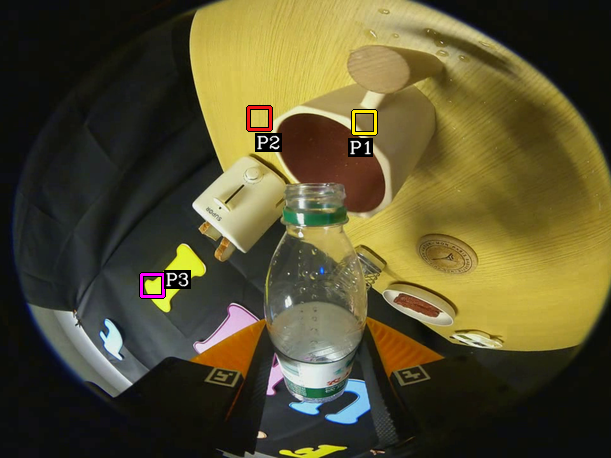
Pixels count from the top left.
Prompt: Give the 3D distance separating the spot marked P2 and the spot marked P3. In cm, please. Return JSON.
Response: {"estimate_cm": 79.5}

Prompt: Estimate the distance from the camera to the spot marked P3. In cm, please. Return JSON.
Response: {"estimate_cm": 64.1}

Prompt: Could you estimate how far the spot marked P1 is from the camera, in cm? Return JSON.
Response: {"estimate_cm": 7.3}

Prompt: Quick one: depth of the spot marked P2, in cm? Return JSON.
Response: {"estimate_cm": 29.4}

